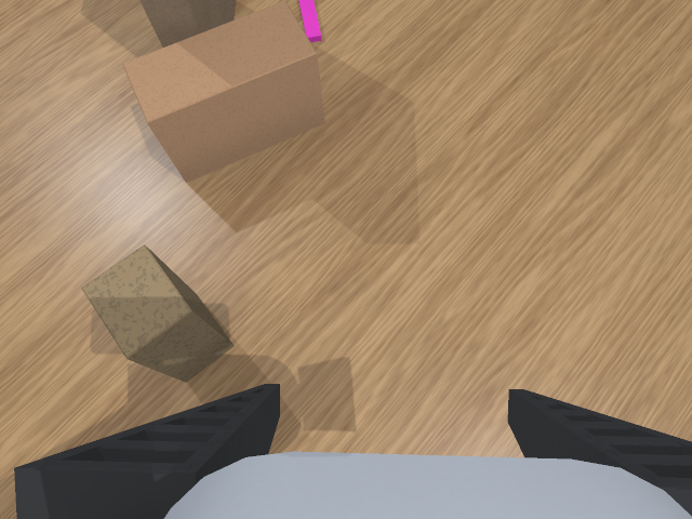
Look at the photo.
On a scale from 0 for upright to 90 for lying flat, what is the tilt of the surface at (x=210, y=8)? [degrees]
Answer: About 0 deg
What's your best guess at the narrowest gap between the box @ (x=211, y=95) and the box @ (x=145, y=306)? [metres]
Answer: About 0.081 metres
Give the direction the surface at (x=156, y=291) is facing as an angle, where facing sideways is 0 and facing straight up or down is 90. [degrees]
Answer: About 90 deg
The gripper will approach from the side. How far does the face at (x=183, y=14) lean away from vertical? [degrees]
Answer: About 0 deg
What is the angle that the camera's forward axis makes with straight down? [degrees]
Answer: About 21 deg
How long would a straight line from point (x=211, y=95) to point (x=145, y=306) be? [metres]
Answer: About 0.130 metres
